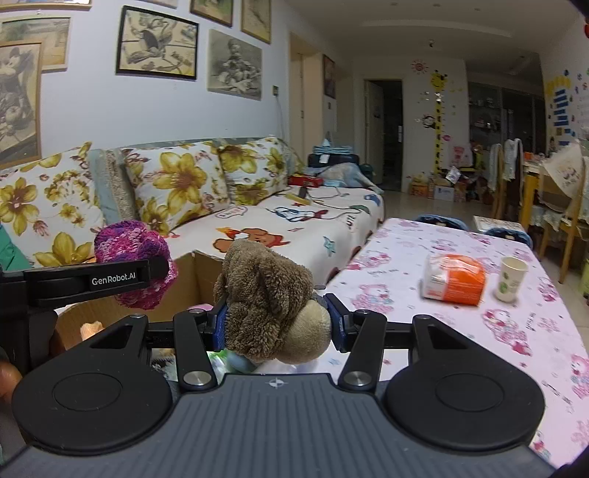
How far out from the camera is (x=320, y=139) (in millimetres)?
2966

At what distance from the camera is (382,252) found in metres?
0.657

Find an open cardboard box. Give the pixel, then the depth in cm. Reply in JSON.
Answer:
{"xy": [191, 279], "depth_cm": 38.2}

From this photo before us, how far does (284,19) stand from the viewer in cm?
192.7

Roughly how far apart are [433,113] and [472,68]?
120.9 cm

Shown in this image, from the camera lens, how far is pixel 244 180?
55.82 inches

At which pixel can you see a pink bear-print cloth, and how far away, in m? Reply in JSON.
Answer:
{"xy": [423, 331], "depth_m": 0.074}

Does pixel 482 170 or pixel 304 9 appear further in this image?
pixel 482 170

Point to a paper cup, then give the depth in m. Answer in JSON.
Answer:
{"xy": [512, 278], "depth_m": 0.372}

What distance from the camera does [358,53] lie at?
3352mm

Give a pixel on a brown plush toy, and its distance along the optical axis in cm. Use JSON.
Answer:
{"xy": [269, 298], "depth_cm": 10.8}

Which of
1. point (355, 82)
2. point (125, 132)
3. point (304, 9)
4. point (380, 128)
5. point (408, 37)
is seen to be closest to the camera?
point (125, 132)

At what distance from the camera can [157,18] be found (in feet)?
3.270

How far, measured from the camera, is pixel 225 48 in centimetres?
146.8

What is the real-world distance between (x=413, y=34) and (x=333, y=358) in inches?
144.43

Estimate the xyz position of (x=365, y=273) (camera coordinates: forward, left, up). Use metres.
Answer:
(0.557, -0.184, -0.088)

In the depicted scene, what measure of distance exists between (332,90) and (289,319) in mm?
3471

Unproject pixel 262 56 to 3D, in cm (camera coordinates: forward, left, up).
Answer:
(179.2, 12.7, 135.7)

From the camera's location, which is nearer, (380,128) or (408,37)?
(408,37)

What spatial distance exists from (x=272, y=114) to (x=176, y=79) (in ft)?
3.140

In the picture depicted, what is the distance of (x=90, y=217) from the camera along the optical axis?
0.753 m
